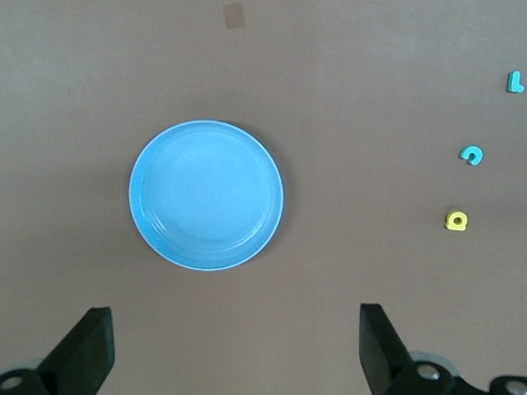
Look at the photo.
> Does the blue plate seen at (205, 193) appear on the left or right relative to the tool tip?
left
> How far does the arm still need to advance before the fingertips are even with the blue plate (centimeters)? Leave out the unit.
39.0
